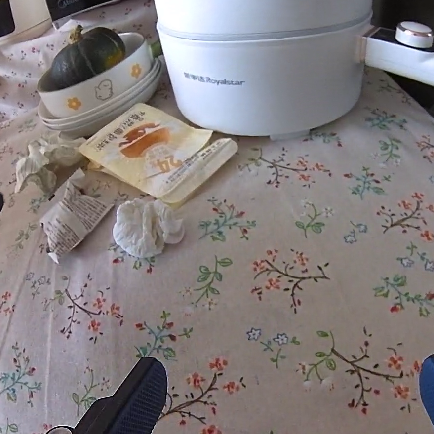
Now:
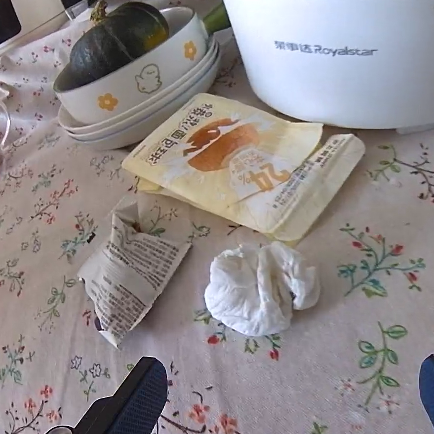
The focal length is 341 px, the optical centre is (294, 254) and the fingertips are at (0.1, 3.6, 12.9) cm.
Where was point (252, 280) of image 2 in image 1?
[139, 220]
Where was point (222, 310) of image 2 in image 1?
[121, 238]
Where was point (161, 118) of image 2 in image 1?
[109, 118]
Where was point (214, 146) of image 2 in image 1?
[139, 141]
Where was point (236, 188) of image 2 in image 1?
[146, 170]
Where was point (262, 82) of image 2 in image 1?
[179, 99]
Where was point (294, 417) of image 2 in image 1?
[152, 307]
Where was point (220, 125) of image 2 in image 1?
[146, 127]
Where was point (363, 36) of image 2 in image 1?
[235, 72]
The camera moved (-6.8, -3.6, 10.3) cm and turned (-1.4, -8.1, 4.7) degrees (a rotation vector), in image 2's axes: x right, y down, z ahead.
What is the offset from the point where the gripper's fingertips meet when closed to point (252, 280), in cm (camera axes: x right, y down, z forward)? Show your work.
In image 1: (139, 220)
Lens distortion: too large to triangulate
Depth by eye: about 16.1 cm
Right of the camera = (x - centre x) * depth / focal length = (252 - 294) * 16.1 / 341 = -2.0 cm
Down from the camera = (y - centre y) * depth / focal length = (280 - 254) * 16.1 / 341 = 1.2 cm
Offset = (right, down, depth) - fingertips = (-2.0, 1.2, 16.1) - (0.1, 3.6, 12.9) = (-2.1, -2.4, 3.2) cm
Between the fingers? no
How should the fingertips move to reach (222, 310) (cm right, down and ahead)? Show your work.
In image 1: (121, 238)
Lens distortion: noticeable, but triangulation still works here
With the camera's turn undone = (121, 238) rotated by (1.4, 8.1, -4.7) degrees = (177, 242)
Shift in y = 242 - 310 = -68 px
Pixels from centre = 242 - 254 = -12 px
Depth = (focal length * move down - pixels from centre * move ahead) / shift = (341 * (-3.6) - (-12) * 10.3) / (-68) = (-1227.6 - (-123.6)) / (-68) = -1104 / (-68) = 16.2 cm
Right of the camera = (x - centre x) * depth / focal length = (222 - 294) * 16.2 / 341 = -3.4 cm
Down from the camera = (y - centre y) * depth / focal length = (310 - 254) * 16.2 / 341 = 2.7 cm
Offset = (right, down, depth) - fingertips = (-3.4, 2.7, 16.2) - (0.1, 3.6, 12.9) = (-3.5, -0.9, 3.3) cm
Between the fingers? no
